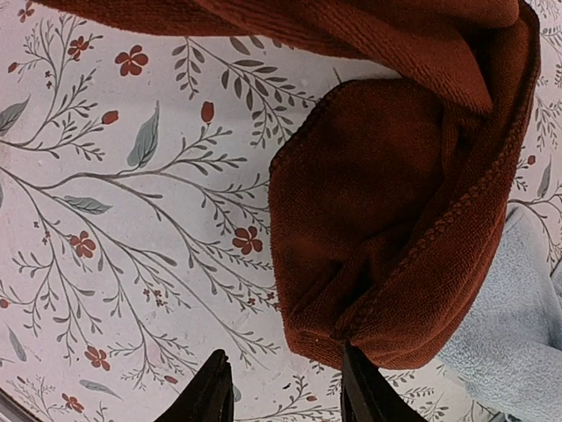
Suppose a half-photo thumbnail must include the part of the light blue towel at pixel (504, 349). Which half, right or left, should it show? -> Right
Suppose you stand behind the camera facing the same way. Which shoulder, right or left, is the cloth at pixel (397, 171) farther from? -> Left
